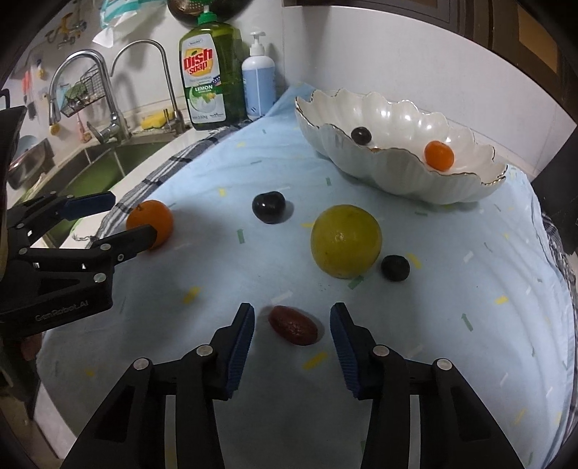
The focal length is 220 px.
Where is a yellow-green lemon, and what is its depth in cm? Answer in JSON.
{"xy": [346, 245], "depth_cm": 12.8}
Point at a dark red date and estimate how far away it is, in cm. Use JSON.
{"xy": [293, 325], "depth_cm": 12.0}
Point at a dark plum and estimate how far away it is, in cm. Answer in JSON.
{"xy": [361, 135], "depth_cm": 26.6}
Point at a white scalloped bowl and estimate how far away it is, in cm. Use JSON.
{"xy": [397, 177], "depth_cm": 16.3}
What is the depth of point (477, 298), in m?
0.132
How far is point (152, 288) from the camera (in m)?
0.144
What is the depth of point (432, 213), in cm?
19.5
